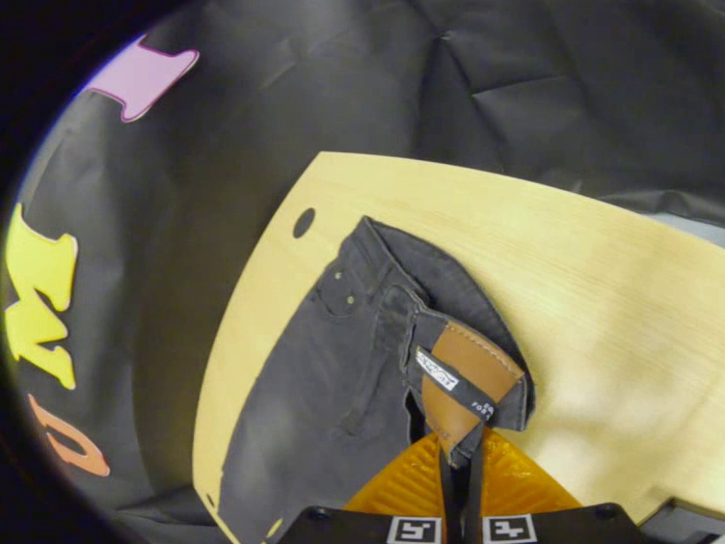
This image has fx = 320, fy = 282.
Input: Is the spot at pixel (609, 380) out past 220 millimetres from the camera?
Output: no
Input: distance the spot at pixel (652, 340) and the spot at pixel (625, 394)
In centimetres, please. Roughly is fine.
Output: 4 centimetres
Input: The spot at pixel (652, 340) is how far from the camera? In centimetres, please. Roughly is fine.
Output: 12 centimetres
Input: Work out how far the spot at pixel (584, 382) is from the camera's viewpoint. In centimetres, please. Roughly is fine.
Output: 14 centimetres
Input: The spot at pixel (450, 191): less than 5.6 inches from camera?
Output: no
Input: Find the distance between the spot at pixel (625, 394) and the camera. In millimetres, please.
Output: 116 millimetres
